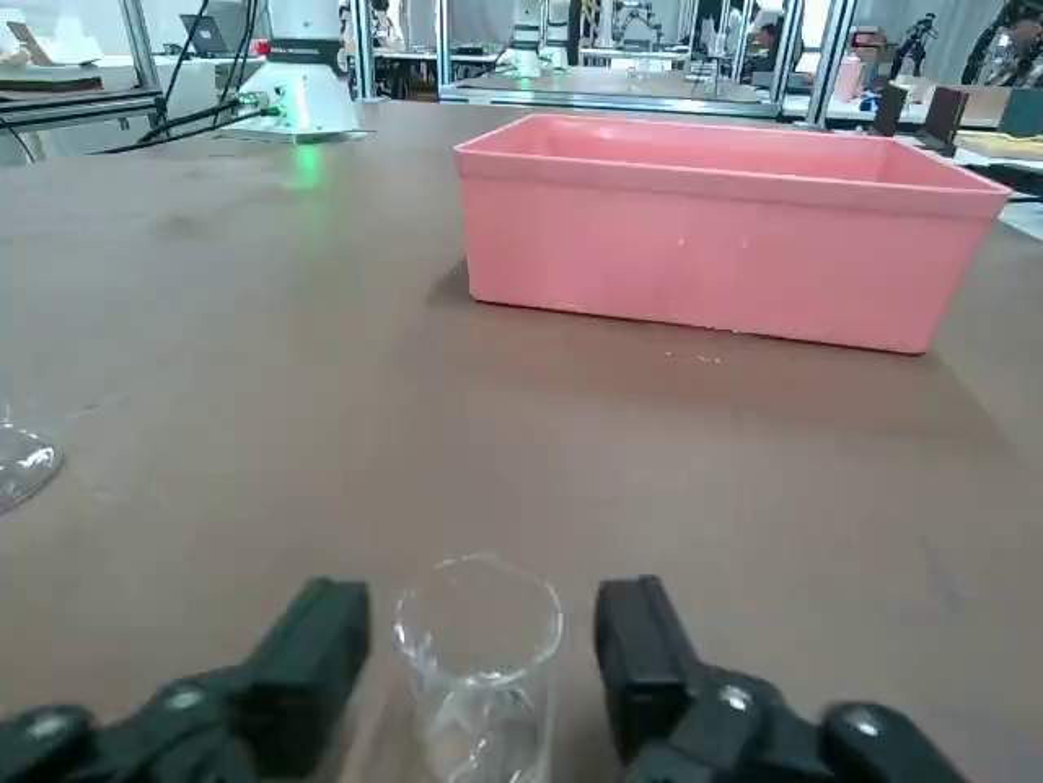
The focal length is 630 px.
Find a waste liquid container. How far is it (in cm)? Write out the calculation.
Pixel: (717, 245)
Edges: (461, 192), (974, 255)
Apparent size = √((974 − 461)² + (255 − 192)²) = 517 px
Real size ≈ 30.1 cm
Distance from the camera = focal length × real size ÷ apparent size = 630 × 30.1 ÷ 517 = 36.7 cm
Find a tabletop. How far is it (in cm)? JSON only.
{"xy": [263, 410], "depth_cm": 30.9}
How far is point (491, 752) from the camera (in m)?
0.15
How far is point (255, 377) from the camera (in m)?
0.34
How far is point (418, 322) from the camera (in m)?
0.41
